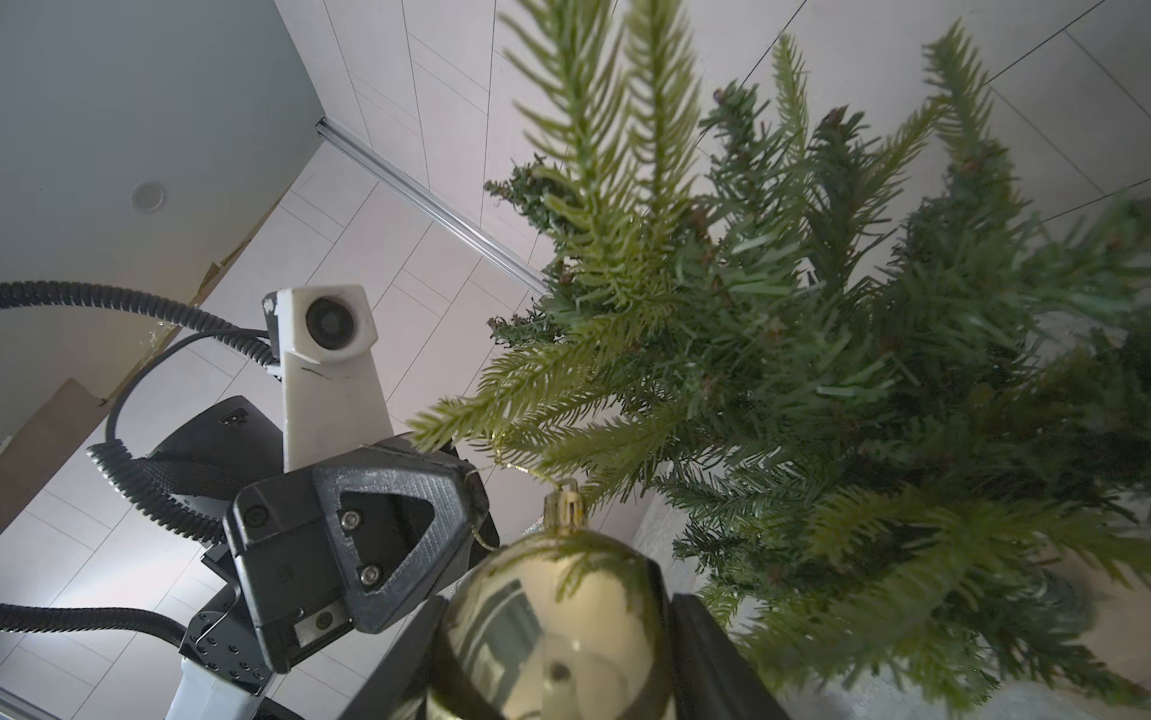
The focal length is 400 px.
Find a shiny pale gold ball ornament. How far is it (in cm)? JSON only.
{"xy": [549, 643], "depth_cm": 7.5}
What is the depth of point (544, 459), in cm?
16.7
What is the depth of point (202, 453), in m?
0.228
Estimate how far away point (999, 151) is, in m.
0.132
